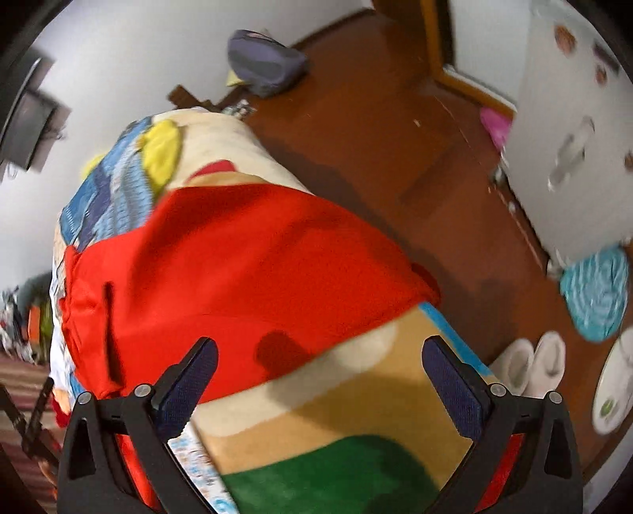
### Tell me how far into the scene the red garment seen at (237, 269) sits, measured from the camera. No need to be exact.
168 mm

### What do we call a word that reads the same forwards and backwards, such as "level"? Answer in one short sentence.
It is called a palindrome.

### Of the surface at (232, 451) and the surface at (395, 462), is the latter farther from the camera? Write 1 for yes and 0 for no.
0

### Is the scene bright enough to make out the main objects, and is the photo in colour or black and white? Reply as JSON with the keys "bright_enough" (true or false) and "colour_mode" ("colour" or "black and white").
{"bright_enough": true, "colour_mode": "colour"}

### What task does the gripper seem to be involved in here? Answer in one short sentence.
It seems to be handling or folding cloth items on a bed.

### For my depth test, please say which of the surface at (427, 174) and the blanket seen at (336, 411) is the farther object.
the surface at (427, 174)

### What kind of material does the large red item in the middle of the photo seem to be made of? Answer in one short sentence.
It seems to be made of soft fabric.

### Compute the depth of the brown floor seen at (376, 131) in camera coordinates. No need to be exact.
781 mm

